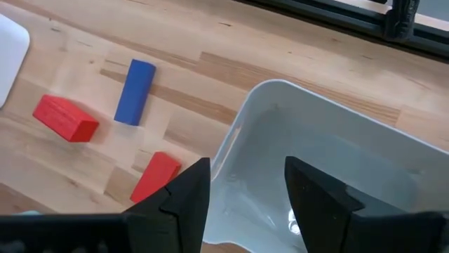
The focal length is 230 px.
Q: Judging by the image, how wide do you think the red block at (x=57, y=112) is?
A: I'd say 37 mm.
